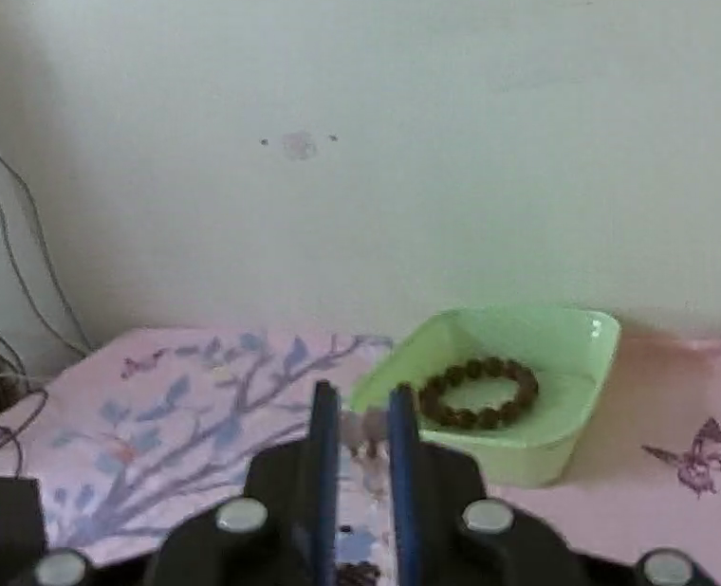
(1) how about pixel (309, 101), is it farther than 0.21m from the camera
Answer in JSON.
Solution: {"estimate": true}
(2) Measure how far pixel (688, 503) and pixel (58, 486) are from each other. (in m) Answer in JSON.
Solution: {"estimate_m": 0.534}
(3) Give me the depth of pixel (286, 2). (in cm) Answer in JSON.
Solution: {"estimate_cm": 45.6}
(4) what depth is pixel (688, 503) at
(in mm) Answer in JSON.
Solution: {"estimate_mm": 302}
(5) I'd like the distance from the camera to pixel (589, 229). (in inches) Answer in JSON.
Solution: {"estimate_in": 16.9}
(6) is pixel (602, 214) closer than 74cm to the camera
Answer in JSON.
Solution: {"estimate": true}
